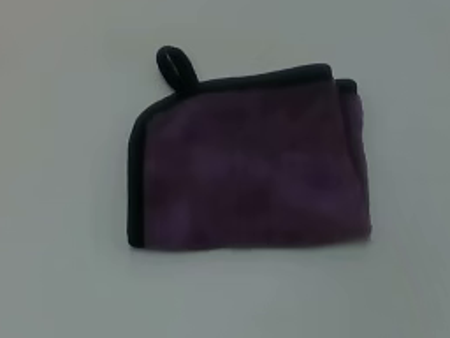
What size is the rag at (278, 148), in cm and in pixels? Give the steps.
Actual span ≈ 12.9 cm
Opposite edges: (129, 148), (364, 148)
Apparent span = 364 - 129 = 235 px
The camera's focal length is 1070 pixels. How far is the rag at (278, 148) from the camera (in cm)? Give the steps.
Depth = focal length × actual span / apparent span = 1070 × 12.9 / 235 = 58.7 cm
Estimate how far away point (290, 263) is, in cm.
55.5
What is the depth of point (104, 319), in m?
0.537
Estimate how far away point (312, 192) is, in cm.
56.5
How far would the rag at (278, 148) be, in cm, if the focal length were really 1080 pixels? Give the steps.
Depth = focal length × actual span / apparent span = 1080 × 12.9 / 235 = 59.3 cm
